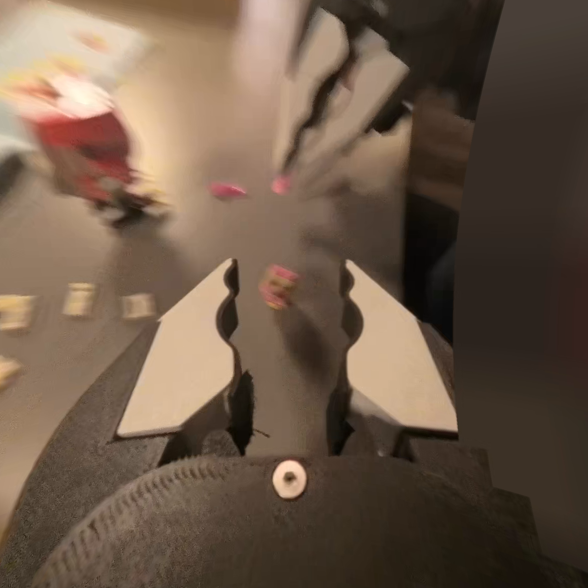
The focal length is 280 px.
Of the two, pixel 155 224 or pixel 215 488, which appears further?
pixel 155 224

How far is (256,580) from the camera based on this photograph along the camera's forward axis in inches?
1.57

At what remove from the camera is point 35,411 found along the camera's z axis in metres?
0.162

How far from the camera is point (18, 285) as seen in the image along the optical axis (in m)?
0.188

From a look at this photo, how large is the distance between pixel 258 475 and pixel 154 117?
1.053ft

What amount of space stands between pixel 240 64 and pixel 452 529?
41.0 cm

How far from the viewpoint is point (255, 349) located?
19.3 centimetres

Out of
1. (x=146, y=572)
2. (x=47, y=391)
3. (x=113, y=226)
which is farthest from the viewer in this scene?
(x=113, y=226)

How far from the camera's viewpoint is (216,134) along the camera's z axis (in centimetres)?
26.6

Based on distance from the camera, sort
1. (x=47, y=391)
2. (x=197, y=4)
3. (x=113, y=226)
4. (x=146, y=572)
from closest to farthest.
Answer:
(x=146, y=572) < (x=47, y=391) < (x=113, y=226) < (x=197, y=4)

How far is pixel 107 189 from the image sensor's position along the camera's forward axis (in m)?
0.183

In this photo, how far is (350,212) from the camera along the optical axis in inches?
9.85

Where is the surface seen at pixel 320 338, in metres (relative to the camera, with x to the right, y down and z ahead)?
(0.019, 0.032, 0.203)

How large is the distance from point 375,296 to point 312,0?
0.636 ft

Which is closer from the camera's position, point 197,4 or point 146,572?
point 146,572

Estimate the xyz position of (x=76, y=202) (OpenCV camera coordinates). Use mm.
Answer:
(-172, -73, 218)

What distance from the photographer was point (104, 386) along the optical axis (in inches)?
2.79

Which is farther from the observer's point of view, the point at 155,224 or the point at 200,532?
the point at 155,224

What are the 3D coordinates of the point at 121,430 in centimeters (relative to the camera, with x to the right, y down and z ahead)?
(-3.8, 3.0, 6.2)

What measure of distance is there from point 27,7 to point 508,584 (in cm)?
55.2

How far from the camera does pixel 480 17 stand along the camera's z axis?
19.2 cm

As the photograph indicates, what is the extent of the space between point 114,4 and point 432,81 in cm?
40.3

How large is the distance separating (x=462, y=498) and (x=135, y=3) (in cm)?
53.0
